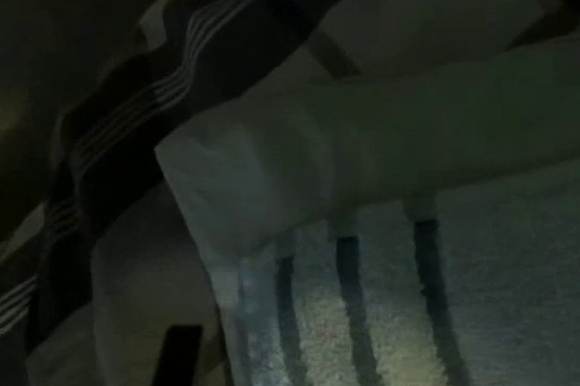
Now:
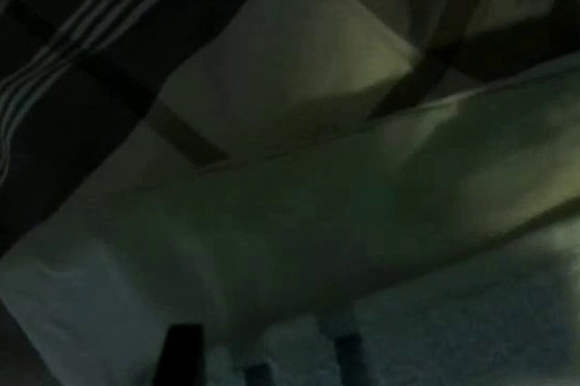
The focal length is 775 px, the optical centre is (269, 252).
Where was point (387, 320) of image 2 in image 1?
[462, 209]
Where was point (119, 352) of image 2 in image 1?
[245, 221]
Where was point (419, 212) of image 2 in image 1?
[512, 125]
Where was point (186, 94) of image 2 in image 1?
[342, 23]
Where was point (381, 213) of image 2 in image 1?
[479, 124]
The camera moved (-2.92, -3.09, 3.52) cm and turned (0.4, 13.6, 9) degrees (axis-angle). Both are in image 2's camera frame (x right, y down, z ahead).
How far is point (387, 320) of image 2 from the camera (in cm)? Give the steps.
Same point in image 1: (462, 209)
Lens distortion: small
With the camera's turn undone = (462, 209) rotated by (-0.4, -13.6, -9) degrees = (267, 201)
Disparity in x = 267 − 387 = -120 px
Pixels from centre = 267 − 269 = -2 px
Depth = (focal length × move right − pixels from centre × move ahead) / disparity = (775 × (-2.92) − (-2) × 3.52) / (-120) = (-2263 − (-7.04)) / (-120) = -2255.96 / (-120) = 18.8 cm
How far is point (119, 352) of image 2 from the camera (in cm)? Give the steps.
Same point in image 1: (245, 221)
Lens distortion: small
With the camera's turn undone = (245, 221) rotated by (-0.4, -13.6, -9) degrees = (52, 245)
Disparity in y = 245 − 352 = -107 px
Pixels from centre = 245 − 252 = -7 px
Depth = (focal length × move down − pixels from centre × move ahead) / disparity = (775 × (-3.09) − (-7) × 3.52) / (-107) = (-2394.75 − (-24.64)) / (-107) = -2370.11 / (-107) = 22.2 cm
